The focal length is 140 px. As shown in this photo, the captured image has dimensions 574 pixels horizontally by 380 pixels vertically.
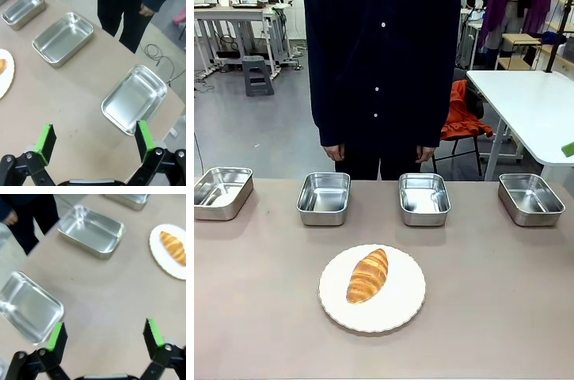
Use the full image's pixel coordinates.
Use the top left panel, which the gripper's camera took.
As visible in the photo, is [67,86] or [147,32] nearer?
[67,86]

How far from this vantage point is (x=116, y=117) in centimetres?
40.9

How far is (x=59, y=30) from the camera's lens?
0.458 metres

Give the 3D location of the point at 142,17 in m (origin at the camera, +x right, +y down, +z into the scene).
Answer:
(0.296, -0.453, 0.725)

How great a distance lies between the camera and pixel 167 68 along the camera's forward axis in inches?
56.35

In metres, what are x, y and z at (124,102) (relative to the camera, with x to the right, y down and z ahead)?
(0.096, 0.029, 0.418)

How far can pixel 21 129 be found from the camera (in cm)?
39.5

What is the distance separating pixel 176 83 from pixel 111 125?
1.350 m

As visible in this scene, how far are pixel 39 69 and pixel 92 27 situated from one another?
0.220 meters

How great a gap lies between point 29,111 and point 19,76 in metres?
0.129

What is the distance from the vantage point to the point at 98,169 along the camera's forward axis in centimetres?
37.2

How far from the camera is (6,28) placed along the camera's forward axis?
1.590 ft

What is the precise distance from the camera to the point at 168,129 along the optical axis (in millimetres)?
400

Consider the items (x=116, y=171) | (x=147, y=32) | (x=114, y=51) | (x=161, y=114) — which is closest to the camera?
(x=116, y=171)

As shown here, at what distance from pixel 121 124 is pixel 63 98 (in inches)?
7.58

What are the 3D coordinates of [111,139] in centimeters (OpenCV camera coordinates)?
(5.6, 13.5, 39.4)

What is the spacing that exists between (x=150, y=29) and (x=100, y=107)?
1.596 metres

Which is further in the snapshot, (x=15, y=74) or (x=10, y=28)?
(x=10, y=28)

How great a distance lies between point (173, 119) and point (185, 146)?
1.200 meters

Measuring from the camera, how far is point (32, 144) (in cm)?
38.5

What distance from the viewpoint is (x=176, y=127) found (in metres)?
1.258

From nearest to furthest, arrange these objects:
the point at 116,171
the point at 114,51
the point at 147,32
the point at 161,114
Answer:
1. the point at 116,171
2. the point at 161,114
3. the point at 114,51
4. the point at 147,32

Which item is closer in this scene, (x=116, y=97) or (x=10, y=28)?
(x=116, y=97)
